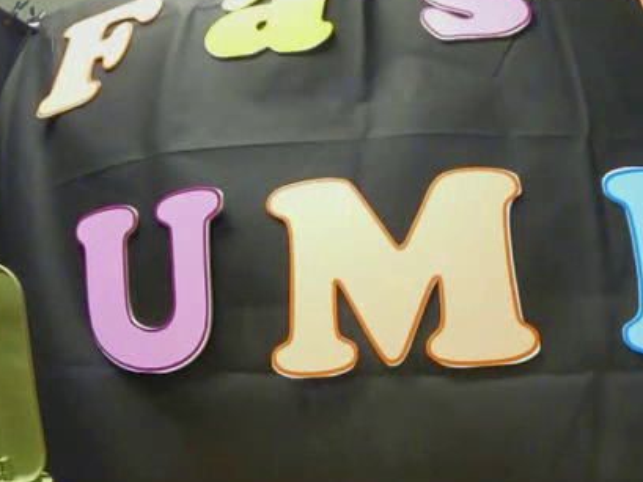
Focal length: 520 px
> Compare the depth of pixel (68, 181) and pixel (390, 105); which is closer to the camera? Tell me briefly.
Of pixel (68, 181) and pixel (390, 105), the camera is closer to pixel (390, 105).
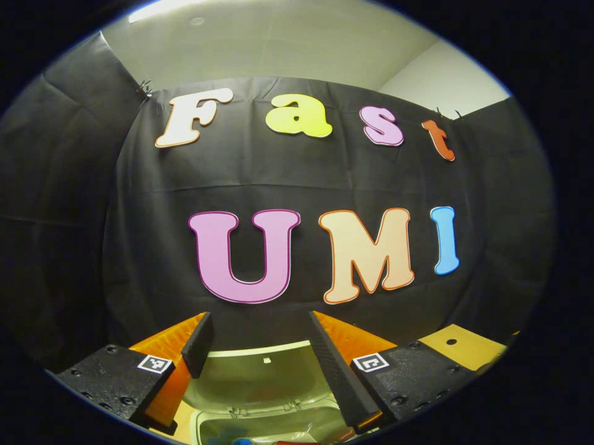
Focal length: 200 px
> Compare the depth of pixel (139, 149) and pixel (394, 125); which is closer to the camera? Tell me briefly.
Of pixel (139, 149) and pixel (394, 125), the camera is closer to pixel (139, 149).
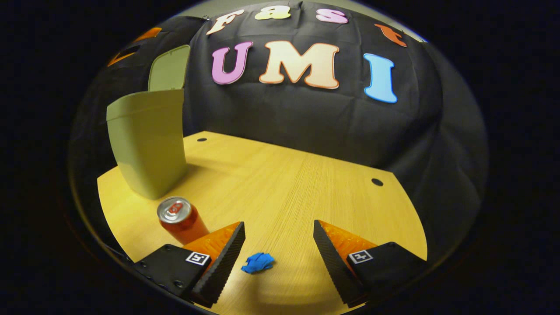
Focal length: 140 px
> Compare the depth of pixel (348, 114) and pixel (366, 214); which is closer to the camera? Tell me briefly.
Of pixel (348, 114) and pixel (366, 214), the camera is closer to pixel (366, 214).
